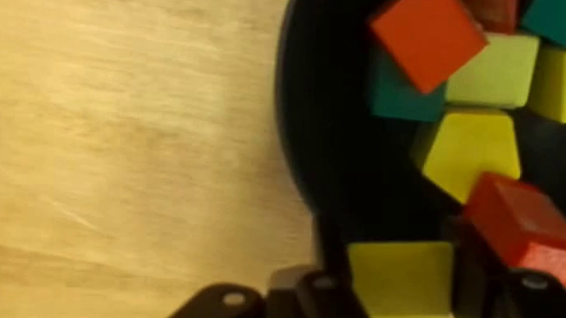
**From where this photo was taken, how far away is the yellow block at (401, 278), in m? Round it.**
0.16 metres.

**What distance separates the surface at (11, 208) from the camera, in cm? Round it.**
About 29 centimetres from the camera.

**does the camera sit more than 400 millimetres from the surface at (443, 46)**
No.

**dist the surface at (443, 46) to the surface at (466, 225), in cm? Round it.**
About 8 centimetres apart.

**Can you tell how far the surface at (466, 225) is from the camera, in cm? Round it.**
Around 16 centimetres.

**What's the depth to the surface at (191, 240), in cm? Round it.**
Estimated at 30 centimetres.

